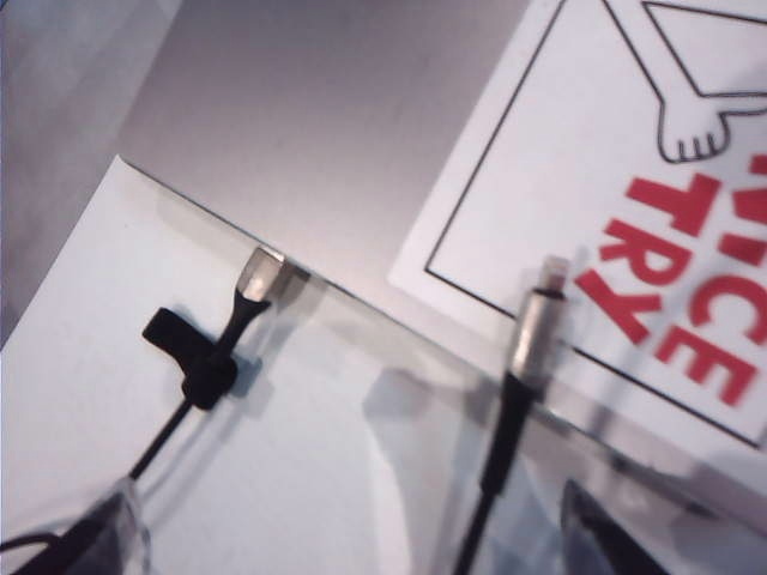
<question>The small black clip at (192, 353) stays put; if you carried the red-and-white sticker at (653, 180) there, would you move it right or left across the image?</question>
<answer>left</answer>
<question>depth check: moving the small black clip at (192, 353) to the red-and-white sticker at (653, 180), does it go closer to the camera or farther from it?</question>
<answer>closer</answer>
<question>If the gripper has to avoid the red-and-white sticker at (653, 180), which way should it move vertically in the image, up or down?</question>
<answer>down</answer>
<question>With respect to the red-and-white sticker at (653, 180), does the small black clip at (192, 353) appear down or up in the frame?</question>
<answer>down</answer>
